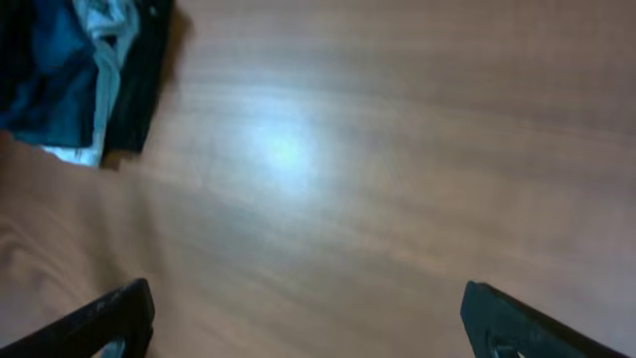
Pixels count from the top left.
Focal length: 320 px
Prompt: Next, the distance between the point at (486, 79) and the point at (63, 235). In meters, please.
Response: Approximately 0.682m

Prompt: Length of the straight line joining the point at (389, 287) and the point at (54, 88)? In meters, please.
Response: Approximately 0.494m

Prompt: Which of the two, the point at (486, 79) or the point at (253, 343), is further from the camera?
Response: The point at (253, 343)

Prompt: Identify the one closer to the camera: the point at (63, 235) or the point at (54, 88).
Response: The point at (54, 88)

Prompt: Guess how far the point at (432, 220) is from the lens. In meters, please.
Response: Approximately 0.299m

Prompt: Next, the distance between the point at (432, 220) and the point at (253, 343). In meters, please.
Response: Approximately 0.245m

